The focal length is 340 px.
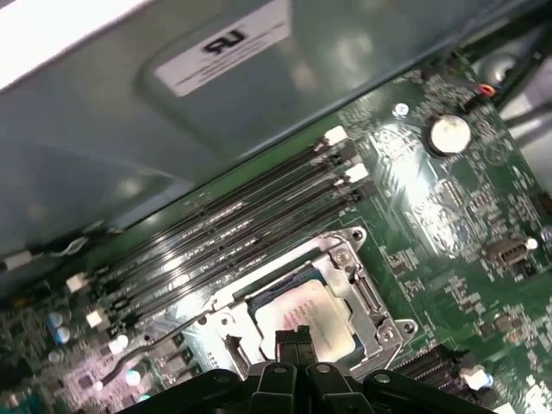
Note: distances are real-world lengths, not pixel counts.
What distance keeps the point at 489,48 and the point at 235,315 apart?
0.205 m

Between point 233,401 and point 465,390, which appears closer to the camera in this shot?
point 233,401

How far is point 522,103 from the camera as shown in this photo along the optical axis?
0.193 metres

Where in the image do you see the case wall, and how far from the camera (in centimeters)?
(172, 104), 8.4 centimeters

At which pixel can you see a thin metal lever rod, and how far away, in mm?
(178,329), 184 mm

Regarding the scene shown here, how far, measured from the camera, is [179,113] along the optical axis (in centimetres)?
9.0

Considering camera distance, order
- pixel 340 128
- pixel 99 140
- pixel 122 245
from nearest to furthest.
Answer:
pixel 99 140, pixel 340 128, pixel 122 245

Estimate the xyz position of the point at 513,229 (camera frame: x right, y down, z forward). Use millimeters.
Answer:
(126, 10, 178)

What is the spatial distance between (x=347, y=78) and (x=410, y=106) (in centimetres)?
5.6

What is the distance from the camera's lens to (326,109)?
0.176 metres

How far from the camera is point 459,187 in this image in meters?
0.179

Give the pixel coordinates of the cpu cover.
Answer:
(353,270)

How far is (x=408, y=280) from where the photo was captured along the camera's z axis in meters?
0.180

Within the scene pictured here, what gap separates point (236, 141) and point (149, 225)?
0.238 feet

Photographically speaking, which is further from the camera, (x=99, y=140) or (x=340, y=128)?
(x=340, y=128)

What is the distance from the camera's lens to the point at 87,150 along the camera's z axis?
85 mm

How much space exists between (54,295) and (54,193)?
0.114 m

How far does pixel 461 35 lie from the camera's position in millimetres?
147

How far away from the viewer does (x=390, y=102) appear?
0.180m

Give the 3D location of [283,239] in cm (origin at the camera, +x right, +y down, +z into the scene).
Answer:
(0.5, 1.5, 18.0)
